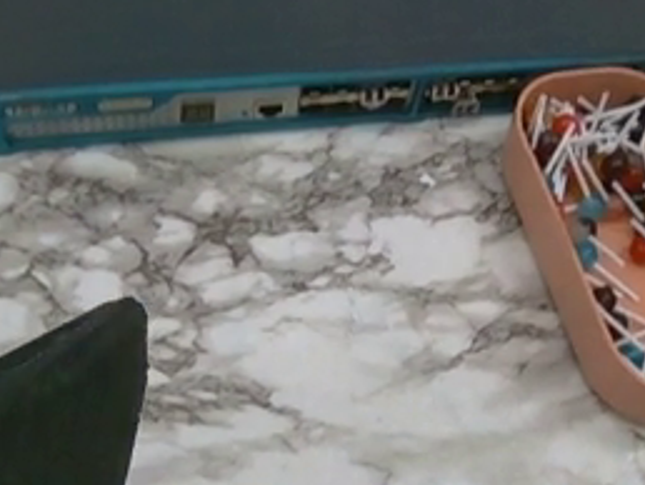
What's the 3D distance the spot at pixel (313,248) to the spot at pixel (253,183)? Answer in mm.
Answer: It comes to 47 millimeters.
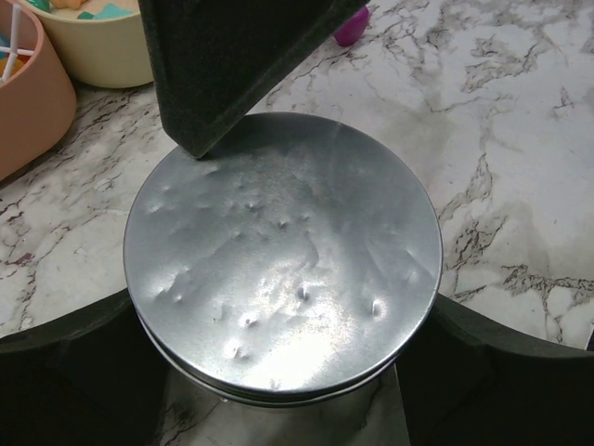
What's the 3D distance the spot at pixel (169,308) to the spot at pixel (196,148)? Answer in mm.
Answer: It comes to 43 millimeters.
